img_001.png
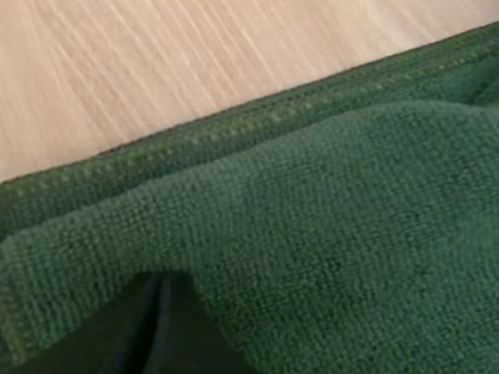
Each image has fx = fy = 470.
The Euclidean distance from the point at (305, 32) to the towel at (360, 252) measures 74 millimeters.
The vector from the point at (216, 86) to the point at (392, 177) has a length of 59 millimeters.
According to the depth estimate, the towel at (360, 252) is 134 millimeters from the camera.
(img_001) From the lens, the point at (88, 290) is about 116 millimeters away.
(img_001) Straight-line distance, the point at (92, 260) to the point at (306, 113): 78 millimeters.
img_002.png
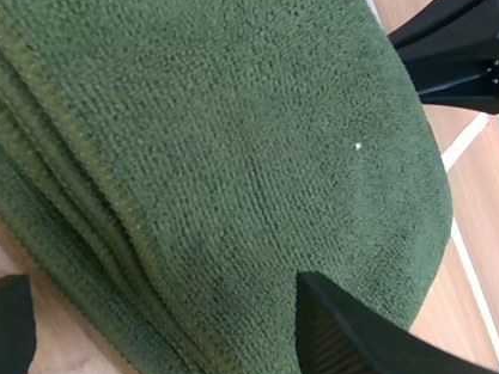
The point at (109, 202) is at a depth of 119 millimeters.
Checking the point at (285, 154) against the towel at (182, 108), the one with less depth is the towel at (182, 108).
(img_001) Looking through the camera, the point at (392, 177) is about 141 millimeters away.
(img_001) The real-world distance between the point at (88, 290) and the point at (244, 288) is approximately 41 millimeters.
